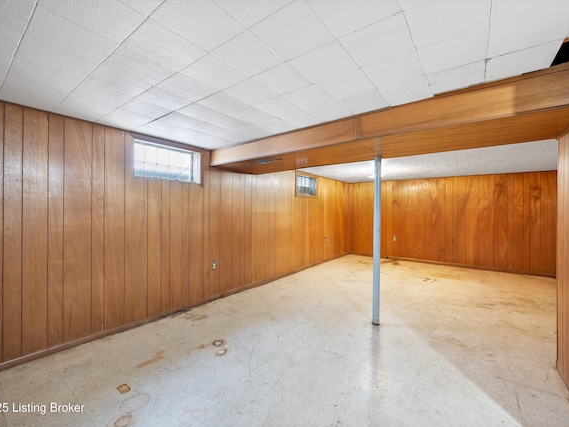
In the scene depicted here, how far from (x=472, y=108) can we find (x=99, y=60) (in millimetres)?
2536

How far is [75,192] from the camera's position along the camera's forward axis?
8.22ft

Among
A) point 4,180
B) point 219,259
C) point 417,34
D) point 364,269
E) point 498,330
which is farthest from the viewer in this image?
point 364,269

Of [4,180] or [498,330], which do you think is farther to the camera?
[498,330]

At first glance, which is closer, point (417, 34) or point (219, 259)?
point (417, 34)

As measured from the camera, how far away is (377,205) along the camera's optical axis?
314 centimetres

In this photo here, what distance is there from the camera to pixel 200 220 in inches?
140

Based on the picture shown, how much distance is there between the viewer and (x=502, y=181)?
526cm

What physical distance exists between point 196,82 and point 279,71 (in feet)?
2.03

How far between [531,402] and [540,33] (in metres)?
2.39

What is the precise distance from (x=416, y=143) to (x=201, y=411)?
2878 millimetres

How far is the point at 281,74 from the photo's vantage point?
5.24ft

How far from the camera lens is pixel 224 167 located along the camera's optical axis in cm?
369

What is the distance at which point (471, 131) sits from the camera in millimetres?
1941

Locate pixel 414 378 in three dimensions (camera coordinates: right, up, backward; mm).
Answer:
(1077, -1363, -1931)

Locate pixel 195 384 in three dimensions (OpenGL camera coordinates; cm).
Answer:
(-70, -135, -191)

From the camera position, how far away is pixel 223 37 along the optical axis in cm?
127

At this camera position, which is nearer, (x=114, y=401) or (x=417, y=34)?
(x=417, y=34)

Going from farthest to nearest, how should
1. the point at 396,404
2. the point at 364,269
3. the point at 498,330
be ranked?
1. the point at 364,269
2. the point at 498,330
3. the point at 396,404

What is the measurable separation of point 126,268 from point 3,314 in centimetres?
94

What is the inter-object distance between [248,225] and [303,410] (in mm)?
2950

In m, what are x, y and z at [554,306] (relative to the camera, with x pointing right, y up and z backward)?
(3.94, -1.36, -3.34)

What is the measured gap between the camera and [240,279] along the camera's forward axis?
4105 millimetres
